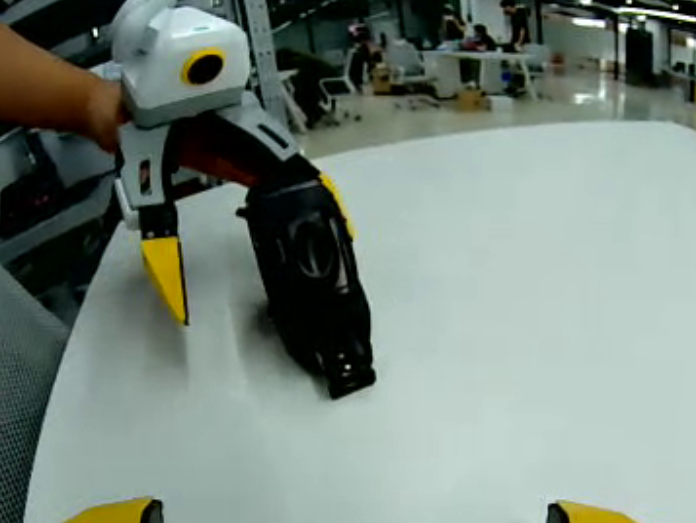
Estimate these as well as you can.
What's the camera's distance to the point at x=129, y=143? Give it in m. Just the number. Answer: 0.239
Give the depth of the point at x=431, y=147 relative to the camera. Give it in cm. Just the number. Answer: 60.1
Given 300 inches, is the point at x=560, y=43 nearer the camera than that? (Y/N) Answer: Y
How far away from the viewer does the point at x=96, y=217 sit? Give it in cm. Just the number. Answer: 103.2
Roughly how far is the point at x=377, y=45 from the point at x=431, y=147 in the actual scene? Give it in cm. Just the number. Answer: 517.7
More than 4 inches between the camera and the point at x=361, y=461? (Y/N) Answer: Y
